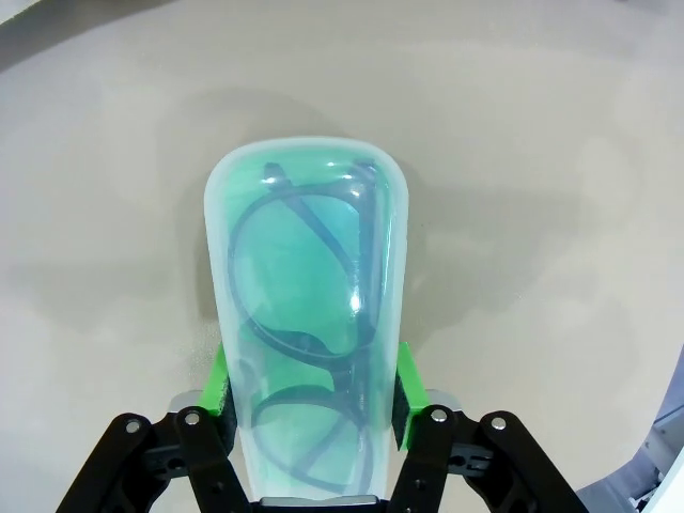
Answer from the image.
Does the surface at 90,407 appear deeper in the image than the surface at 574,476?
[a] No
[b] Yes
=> [a]
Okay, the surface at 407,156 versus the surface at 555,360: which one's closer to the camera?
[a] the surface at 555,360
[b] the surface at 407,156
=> [b]
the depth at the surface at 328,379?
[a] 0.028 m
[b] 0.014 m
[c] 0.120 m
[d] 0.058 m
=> [c]
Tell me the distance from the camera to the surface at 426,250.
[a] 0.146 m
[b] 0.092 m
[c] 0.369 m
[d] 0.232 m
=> [a]
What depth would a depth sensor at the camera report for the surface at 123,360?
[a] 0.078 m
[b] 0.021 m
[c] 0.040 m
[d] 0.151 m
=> [d]
